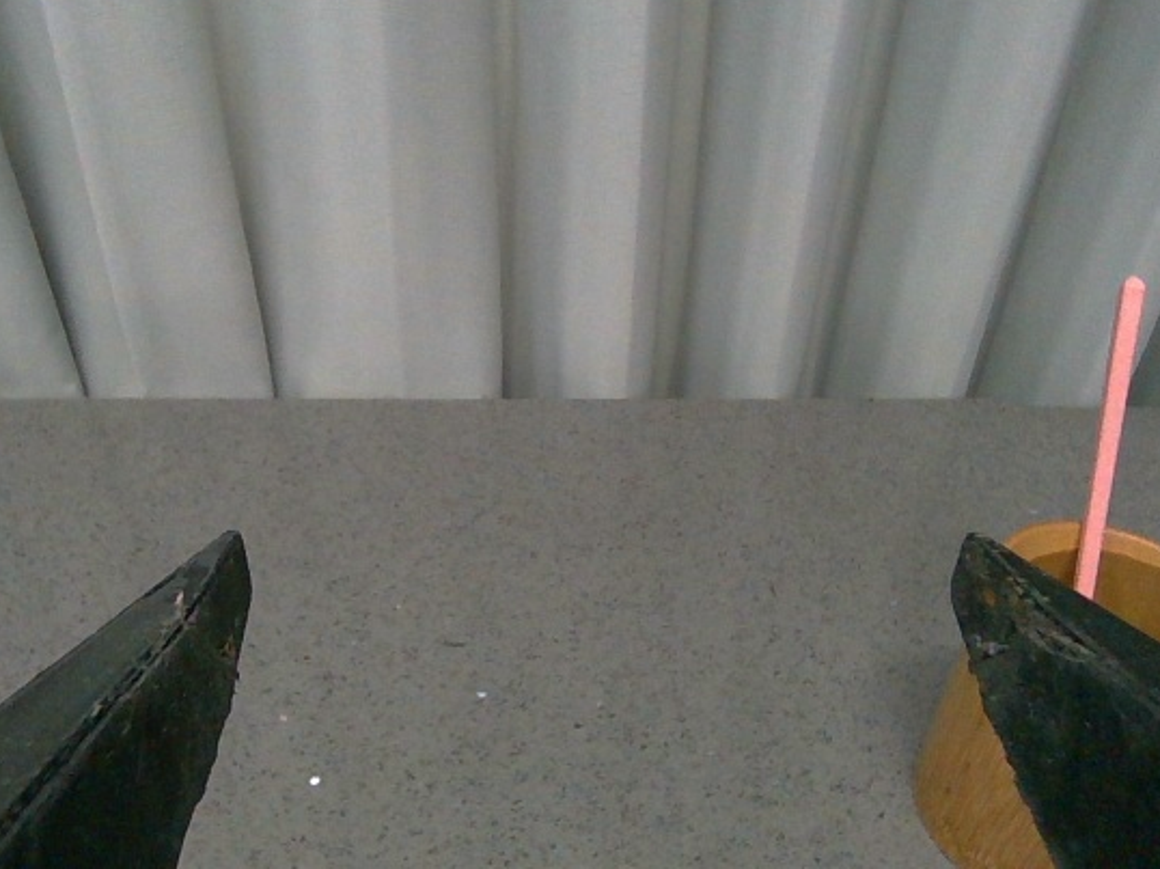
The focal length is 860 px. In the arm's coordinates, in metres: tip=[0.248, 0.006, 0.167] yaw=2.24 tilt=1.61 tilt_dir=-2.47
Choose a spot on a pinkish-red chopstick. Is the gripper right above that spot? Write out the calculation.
Pinkish-red chopstick: pixel (1130, 296)
Spot straight below the gripper: below the picture
Offset right in the picture ≈ 0.222 m
Offset up in the picture ≈ 0.217 m
Picture right, in the arm's axes = (cos(yaw), sin(yaw)) = (cos(2.24), sin(2.24)) = (-0.620, 0.784)
Picture up, in the arm's axes = (-sin(yaw), cos(yaw)) = (-0.784, -0.620)
Move = offset right × picture right + offset up × picture up = 0.222 × (-0.620, 0.784) + 0.217 × (-0.784, -0.620) = (-0.308, 0.040) m
Goal = tip + move = (0.248, 0.006) + (-0.308, 0.040) = (-0.060, 0.046) m
Length of the move = √((-0.308)² + 0.040²) = 0.311 m
Lined up (within 0.02 m)? 0.311 ≥ 0.02, so no
